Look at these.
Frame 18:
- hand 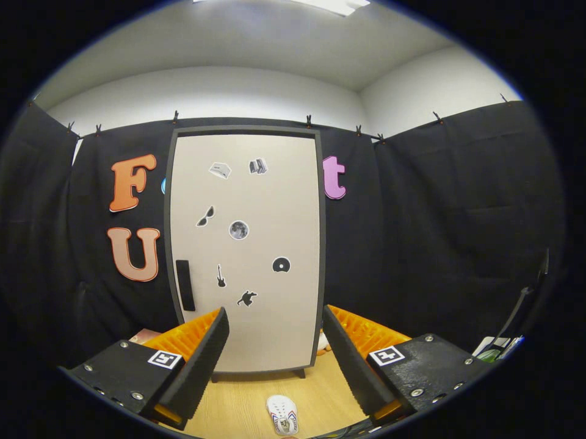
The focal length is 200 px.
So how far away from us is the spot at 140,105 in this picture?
Roughly 1.032 m
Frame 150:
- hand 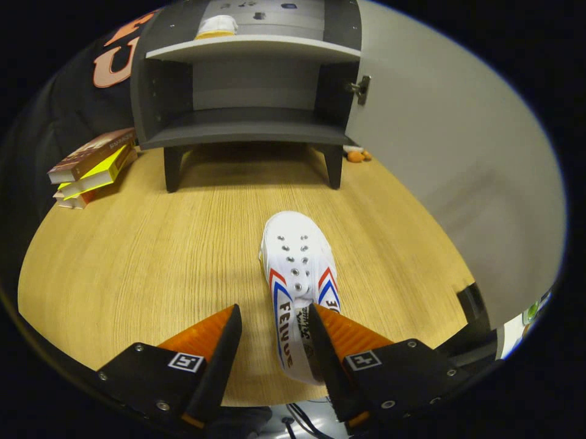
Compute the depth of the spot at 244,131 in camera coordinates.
Roughly 0.268 m
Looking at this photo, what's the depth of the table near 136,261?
Roughly 0.193 m
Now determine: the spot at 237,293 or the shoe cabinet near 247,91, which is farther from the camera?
The shoe cabinet near 247,91
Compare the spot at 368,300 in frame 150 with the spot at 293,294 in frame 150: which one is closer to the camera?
The spot at 293,294 in frame 150
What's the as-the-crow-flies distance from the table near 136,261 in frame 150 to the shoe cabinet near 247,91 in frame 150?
Roughly 0.496 m
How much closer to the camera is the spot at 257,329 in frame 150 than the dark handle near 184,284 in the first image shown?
0.204 m
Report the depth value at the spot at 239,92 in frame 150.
Roughly 0.401 m
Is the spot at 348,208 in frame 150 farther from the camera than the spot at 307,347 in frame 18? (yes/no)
No
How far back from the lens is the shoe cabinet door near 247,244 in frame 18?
Roughly 0.428 m
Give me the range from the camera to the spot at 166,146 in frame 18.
Roughly 0.813 m
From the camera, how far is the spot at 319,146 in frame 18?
Roughly 0.497 m
